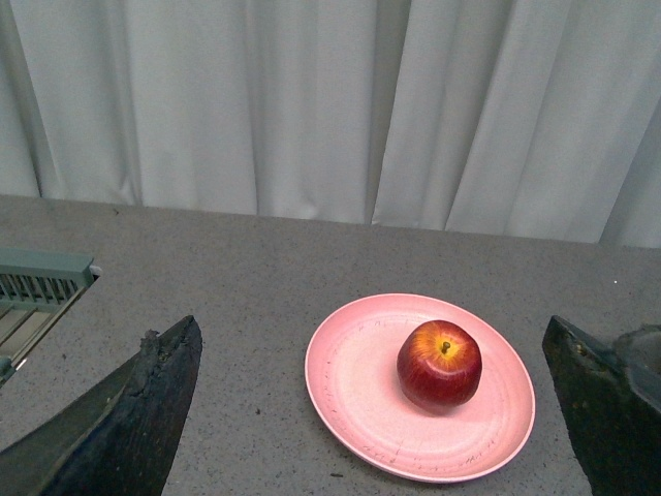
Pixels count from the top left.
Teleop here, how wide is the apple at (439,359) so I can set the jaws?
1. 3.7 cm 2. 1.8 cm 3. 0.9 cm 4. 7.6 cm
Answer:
4
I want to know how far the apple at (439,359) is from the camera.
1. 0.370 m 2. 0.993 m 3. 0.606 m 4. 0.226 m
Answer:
1
